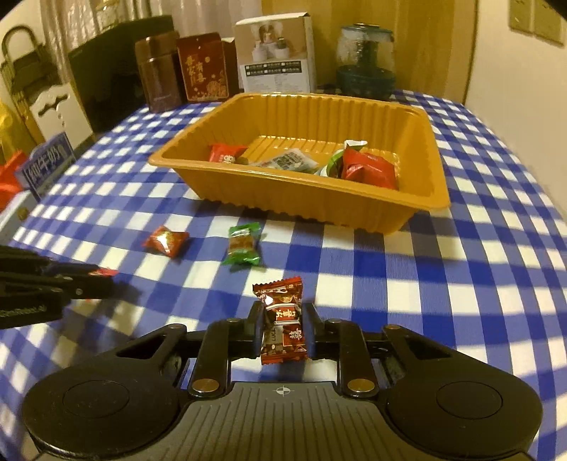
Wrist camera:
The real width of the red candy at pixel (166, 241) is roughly 0.022 m.
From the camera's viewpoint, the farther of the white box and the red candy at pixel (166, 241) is the white box.
